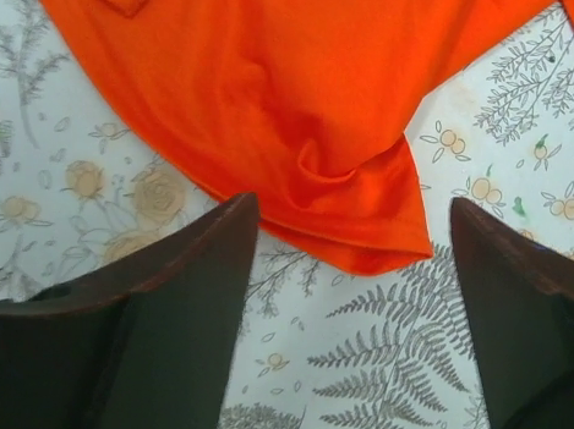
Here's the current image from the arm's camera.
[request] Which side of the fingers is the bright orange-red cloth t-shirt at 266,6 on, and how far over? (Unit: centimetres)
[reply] 4.7 centimetres to the left or so.
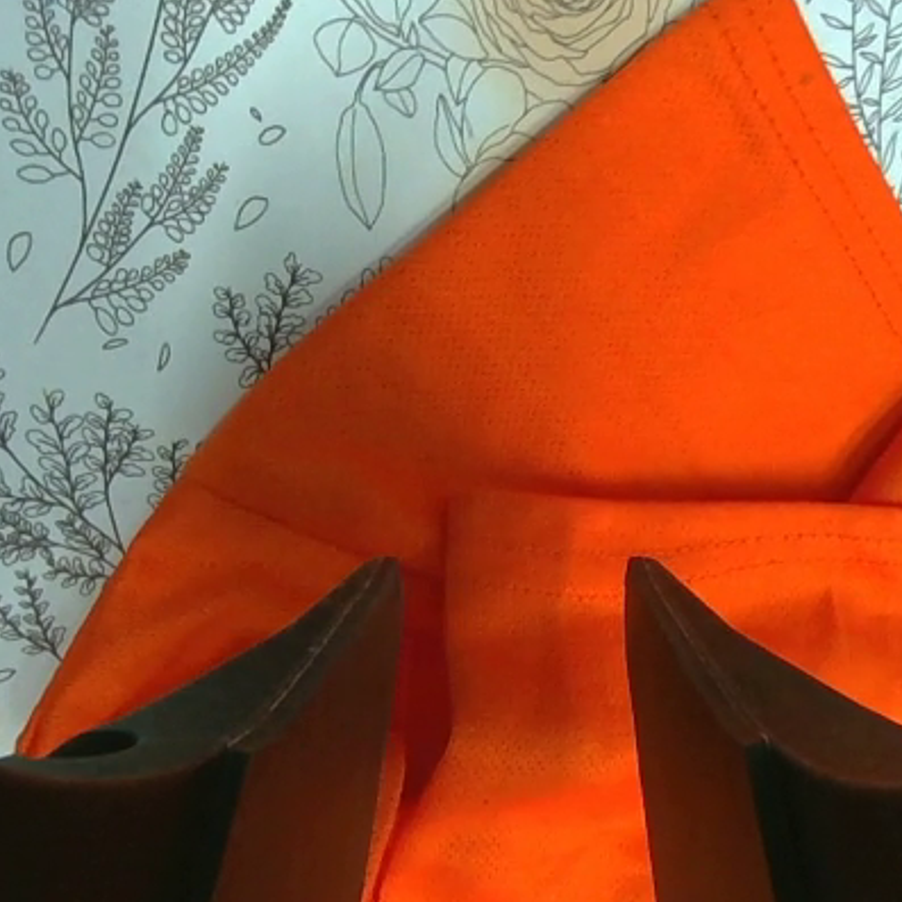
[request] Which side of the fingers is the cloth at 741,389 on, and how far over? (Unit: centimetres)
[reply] 4.9 centimetres to the right or so.
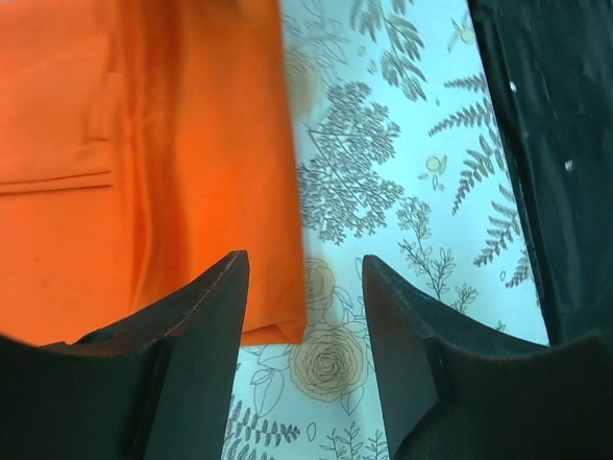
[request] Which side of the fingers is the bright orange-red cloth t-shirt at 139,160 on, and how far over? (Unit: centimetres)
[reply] 7.9 centimetres to the left or so.
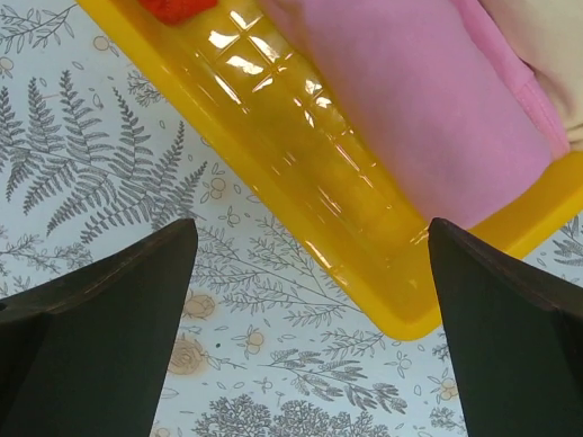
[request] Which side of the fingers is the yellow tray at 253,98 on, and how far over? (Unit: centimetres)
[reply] 3.6 centimetres to the left or so.
